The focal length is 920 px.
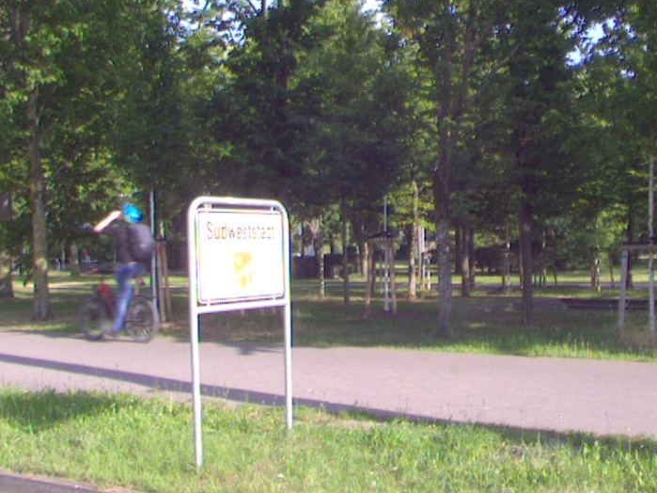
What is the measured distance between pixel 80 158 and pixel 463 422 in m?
14.5

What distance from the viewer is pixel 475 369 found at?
9.73 m

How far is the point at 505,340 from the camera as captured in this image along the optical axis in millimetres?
12253

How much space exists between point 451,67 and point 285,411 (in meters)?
5.49

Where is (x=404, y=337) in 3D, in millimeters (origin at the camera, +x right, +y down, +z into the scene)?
(1118, 1257, 13283)

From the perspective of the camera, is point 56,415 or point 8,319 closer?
point 56,415

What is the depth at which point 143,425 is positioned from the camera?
7.37 metres

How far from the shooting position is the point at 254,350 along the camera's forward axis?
1205cm

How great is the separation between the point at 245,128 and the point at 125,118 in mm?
3221

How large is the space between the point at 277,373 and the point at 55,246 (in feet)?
41.1

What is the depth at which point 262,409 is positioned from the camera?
26.1ft

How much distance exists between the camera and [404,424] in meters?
6.79

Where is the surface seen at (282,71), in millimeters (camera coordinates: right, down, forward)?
(-726, -2694, 14997)

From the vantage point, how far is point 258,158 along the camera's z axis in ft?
47.2

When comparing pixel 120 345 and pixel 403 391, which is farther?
pixel 120 345

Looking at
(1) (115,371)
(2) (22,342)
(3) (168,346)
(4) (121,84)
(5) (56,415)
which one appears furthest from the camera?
(4) (121,84)

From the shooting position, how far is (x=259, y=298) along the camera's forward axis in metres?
6.66

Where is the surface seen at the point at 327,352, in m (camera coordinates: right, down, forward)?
(0.00, 1.28, 11.63)

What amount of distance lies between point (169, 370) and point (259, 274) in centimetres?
436

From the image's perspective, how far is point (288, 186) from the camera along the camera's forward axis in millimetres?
15063

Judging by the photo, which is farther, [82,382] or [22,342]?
[22,342]

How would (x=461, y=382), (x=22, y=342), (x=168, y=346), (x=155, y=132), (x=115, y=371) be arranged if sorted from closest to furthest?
(x=461, y=382), (x=115, y=371), (x=168, y=346), (x=22, y=342), (x=155, y=132)

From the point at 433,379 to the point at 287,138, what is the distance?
5993 millimetres
